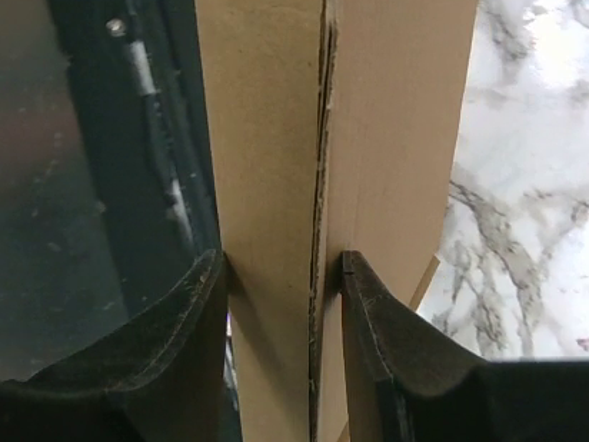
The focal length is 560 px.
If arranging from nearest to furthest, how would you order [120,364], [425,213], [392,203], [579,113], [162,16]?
[120,364], [392,203], [425,213], [579,113], [162,16]

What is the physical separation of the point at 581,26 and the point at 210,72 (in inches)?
9.54

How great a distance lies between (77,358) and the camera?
0.265 ft

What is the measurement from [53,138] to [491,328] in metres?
0.31

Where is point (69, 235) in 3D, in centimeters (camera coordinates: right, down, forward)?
(-15.4, 0.9, 39.0)

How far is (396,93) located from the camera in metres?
0.15

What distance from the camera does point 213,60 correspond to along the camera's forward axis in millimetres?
109

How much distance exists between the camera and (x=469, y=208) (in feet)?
1.00

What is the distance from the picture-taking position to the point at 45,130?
38.8 centimetres

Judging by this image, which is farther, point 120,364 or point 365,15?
point 365,15

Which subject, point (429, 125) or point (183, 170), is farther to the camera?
point (183, 170)

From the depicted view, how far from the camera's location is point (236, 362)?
158 mm

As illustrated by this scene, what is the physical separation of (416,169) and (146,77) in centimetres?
22.5

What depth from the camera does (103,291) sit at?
0.39 metres

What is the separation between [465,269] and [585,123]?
0.323 ft

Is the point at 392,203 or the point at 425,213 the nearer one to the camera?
the point at 392,203

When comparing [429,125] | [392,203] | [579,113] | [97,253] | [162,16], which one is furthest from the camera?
[97,253]

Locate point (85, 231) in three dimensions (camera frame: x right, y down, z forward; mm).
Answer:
(-142, 6, 385)

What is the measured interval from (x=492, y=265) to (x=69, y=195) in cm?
27.7

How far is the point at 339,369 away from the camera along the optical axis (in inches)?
6.34

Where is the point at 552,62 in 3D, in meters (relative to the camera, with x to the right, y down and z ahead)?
(0.134, -0.082, 0.282)

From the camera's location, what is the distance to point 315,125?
0.350 feet

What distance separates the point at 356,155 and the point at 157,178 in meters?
0.26
